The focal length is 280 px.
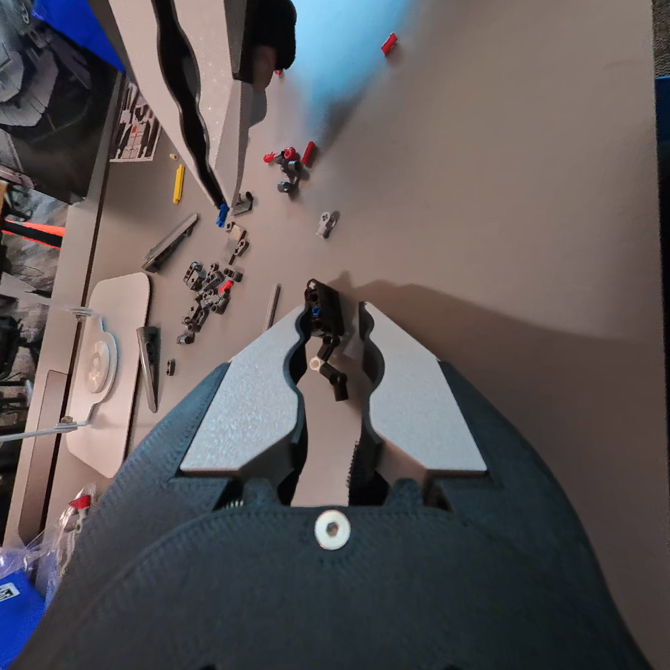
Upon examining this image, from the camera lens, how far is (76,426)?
33.1cm

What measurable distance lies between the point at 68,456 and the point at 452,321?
50.0 cm

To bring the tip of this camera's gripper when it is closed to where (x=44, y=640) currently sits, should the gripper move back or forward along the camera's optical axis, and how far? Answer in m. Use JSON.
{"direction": "back", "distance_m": 0.111}

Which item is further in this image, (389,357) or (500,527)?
(389,357)

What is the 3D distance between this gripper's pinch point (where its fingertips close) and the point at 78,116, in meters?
0.610

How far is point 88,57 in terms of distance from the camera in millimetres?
447

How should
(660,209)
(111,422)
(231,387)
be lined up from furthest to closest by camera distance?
(111,422), (660,209), (231,387)

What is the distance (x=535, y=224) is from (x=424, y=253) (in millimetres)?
49

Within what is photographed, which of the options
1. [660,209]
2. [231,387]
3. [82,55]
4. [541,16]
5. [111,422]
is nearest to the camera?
[231,387]

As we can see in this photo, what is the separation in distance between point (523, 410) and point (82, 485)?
464mm

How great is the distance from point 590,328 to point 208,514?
0.144 m

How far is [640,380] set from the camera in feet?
0.339

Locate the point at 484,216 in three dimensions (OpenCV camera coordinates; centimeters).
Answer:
(7.4, -5.9, 13.9)

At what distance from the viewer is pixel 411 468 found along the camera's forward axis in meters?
0.064

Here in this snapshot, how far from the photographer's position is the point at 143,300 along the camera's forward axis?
12.24 inches

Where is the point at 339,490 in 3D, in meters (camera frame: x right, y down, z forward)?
(0.003, 0.089, 0.161)

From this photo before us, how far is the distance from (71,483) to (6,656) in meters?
0.149

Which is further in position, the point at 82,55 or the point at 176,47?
the point at 82,55

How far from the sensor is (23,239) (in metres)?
3.871

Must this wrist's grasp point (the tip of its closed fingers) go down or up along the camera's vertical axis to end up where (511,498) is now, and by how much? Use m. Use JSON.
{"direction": "down", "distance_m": 0.049}

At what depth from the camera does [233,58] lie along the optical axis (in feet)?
0.428

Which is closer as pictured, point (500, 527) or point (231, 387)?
point (500, 527)

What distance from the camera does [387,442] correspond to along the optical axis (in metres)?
0.068

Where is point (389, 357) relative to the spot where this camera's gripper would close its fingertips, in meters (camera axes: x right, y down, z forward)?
(0.018, 0.023, -0.056)

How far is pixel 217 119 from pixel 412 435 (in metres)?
0.175

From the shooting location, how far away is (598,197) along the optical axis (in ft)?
0.383

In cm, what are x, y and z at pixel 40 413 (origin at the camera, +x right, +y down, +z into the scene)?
(-47.9, 12.7, 45.7)
